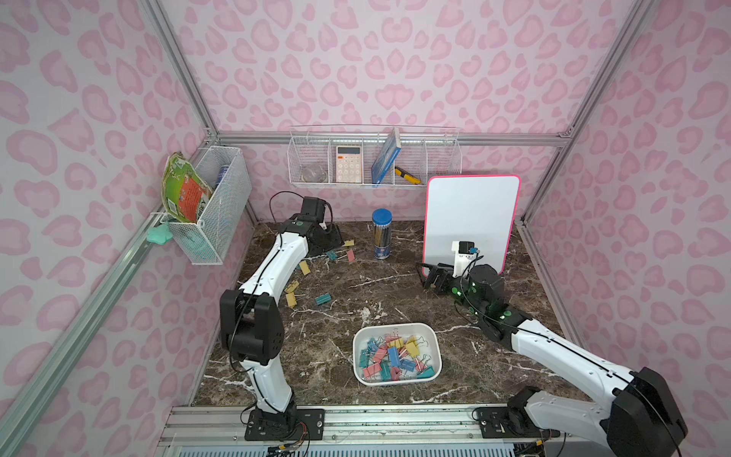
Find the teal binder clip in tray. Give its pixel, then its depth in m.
(364, 360), 0.832 m
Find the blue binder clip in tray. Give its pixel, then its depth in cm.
(395, 361), 80.1 cm
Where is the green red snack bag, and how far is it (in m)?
(184, 187), 0.738 m
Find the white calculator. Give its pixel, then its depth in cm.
(349, 157), 95.8 cm
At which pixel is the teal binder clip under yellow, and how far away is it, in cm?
(325, 299), 97.3 cm
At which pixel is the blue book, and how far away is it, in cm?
(391, 150), 87.8 cm
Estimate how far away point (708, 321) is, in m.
0.601
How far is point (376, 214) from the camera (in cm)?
96.6
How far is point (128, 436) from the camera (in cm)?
64.6
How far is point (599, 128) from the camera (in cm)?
87.9
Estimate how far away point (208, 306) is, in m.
0.956
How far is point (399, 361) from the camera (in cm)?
82.1
